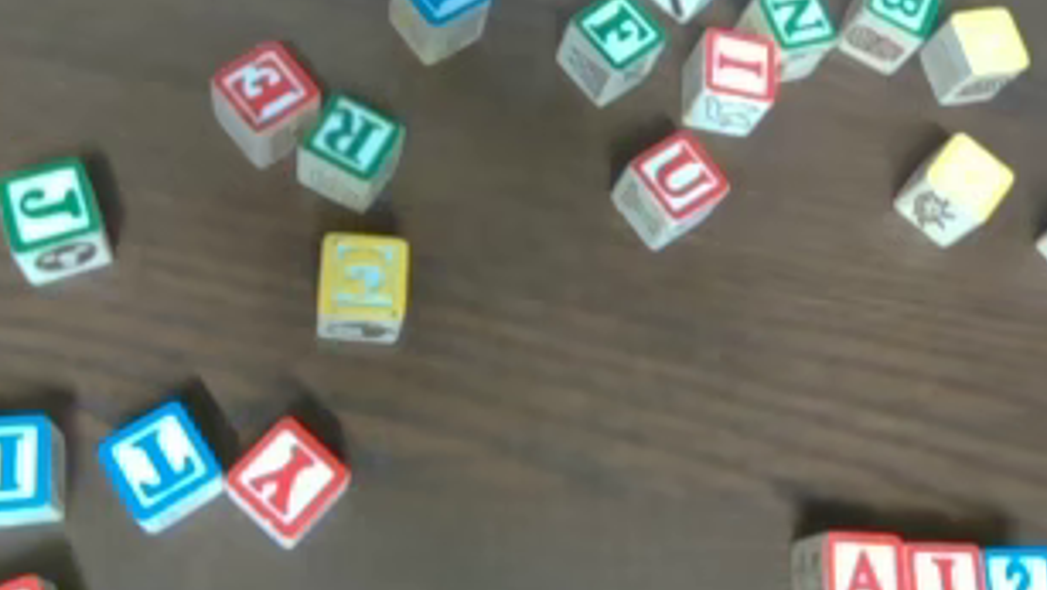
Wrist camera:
Query: Would the red-faced cube at (264, 86) have to move rightward in the image to sit directly above or below the block at (5, 448)?
Result: No
Query: If a spotlight crossed the photo starting at the right edge, would it light the block at (5, 448) before or after lighting the centre?
Result: After
